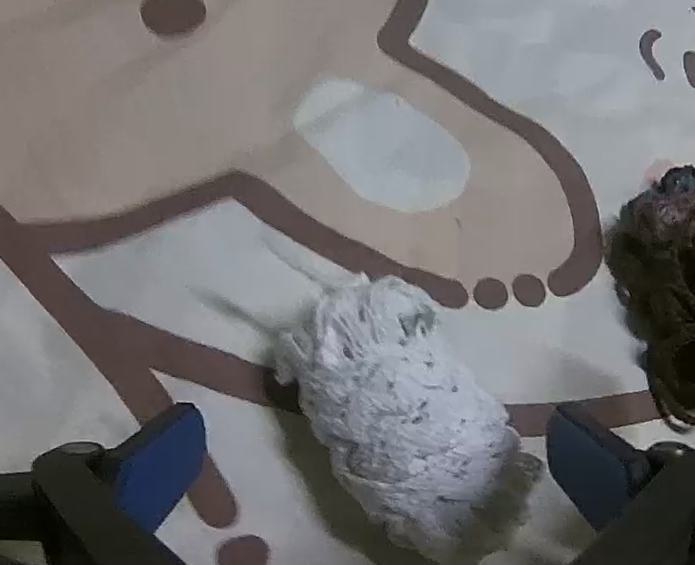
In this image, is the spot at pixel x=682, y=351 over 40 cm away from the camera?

No.

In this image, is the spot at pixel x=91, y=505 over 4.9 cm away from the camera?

Yes.

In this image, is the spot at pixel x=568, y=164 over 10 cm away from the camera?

Yes.

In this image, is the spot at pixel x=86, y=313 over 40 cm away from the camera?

No.

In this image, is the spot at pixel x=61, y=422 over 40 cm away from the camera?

No.

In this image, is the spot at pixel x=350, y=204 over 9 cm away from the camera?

Yes.

